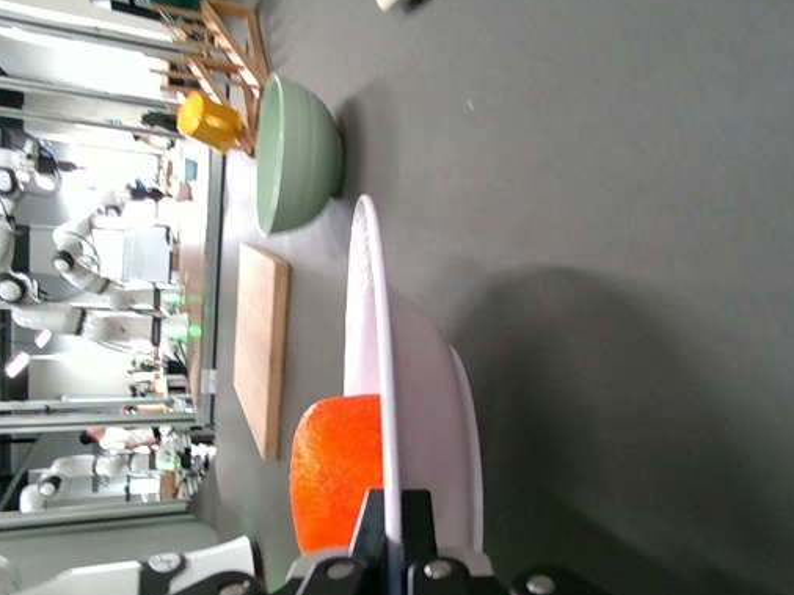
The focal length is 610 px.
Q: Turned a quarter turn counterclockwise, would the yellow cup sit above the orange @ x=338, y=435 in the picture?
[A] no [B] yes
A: A
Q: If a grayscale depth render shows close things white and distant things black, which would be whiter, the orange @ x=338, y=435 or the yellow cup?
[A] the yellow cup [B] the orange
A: B
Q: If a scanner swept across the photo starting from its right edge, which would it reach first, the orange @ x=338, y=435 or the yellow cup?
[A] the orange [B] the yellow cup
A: A
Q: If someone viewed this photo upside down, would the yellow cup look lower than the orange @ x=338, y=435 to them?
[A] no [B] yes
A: B
